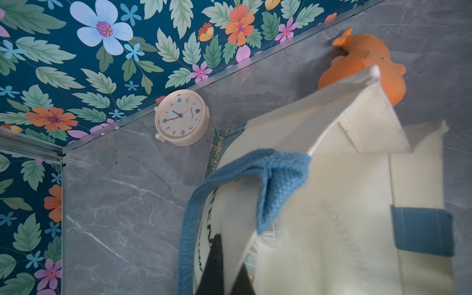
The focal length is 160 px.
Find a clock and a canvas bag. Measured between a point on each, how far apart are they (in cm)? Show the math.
Clock: at (182, 112), depth: about 39.0 cm
Canvas bag: at (327, 249), depth: about 21.6 cm
Gap across the image: about 31.3 cm
Depth gap = 39.0 - 21.6 = 17.4 cm
Distance = sqrt(gap across the image^2 + depth gap^2) = sqrt(31.3^2 + 17.4^2) = 35.8 cm
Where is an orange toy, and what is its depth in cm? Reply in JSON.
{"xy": [367, 50], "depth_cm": 28.7}
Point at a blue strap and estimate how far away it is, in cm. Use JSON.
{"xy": [421, 225], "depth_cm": 16.7}
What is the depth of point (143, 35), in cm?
32.5
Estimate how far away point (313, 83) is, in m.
0.386
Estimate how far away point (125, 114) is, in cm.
46.3
